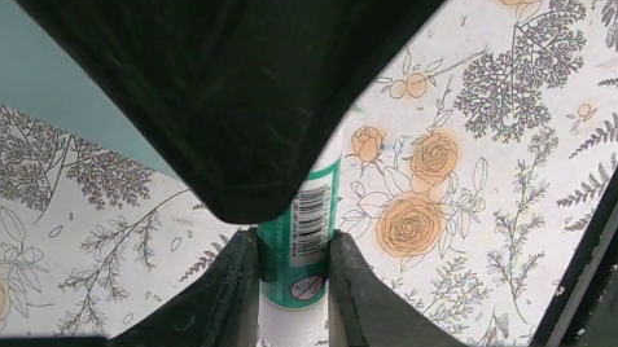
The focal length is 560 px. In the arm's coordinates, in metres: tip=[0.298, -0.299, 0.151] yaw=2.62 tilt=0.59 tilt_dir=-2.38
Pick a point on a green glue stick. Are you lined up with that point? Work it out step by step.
Green glue stick: at (293, 237)
Spot straight below the gripper: (293, 245)
Gap right in the image: about -0.003 m
Gap up in the image: about 0.011 m
Image right, in the arm's axes = (cos(yaw), sin(yaw)) = (cos(2.62), sin(2.62)) = (-0.867, 0.498)
Image up, in the arm's axes = (-sin(yaw), cos(yaw)) = (-0.498, -0.867)
Move = gap right * image right + gap up * image up = -0.003 * (-0.867, 0.498) + 0.011 * (-0.498, -0.867) = (-0.003, -0.011) m
Target = tip + move = (0.298, -0.299) + (-0.003, -0.011) = (0.295, -0.310) m
Distance to move = sqrt((-0.003)^2 + (-0.011)^2) = 0.011 m
Lined up (within 0.02 m)? 0.011 < 0.02, so yes
